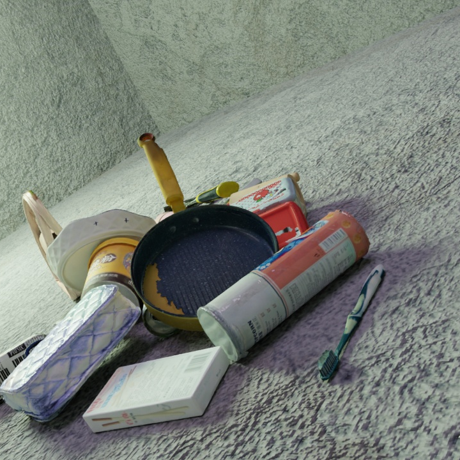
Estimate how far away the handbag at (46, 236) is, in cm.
122.3
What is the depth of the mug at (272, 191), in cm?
98.4
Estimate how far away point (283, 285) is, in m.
0.648
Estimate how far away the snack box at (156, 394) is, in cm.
65.0
